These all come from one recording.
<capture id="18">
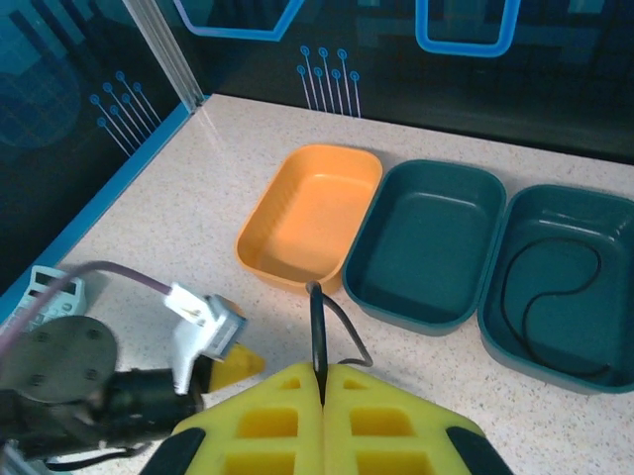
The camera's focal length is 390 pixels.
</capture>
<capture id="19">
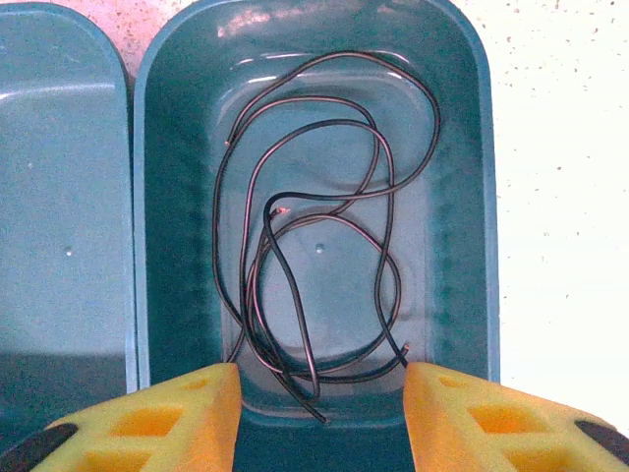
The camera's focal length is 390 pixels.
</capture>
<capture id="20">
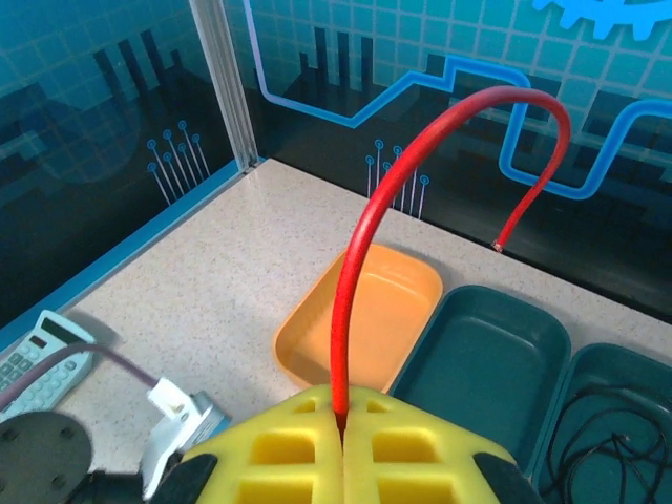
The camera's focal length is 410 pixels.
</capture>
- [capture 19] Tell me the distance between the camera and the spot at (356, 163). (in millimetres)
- 235 millimetres
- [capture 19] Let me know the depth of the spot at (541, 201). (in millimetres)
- 228 millimetres
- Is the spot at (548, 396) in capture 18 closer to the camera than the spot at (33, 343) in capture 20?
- yes
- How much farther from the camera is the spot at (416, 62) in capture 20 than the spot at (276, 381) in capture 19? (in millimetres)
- 336 millimetres
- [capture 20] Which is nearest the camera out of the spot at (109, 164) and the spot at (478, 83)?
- the spot at (478, 83)
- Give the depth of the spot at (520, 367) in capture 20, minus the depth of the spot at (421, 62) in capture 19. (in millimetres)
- 341 millimetres
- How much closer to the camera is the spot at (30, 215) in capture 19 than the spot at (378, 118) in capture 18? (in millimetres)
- 472 millimetres
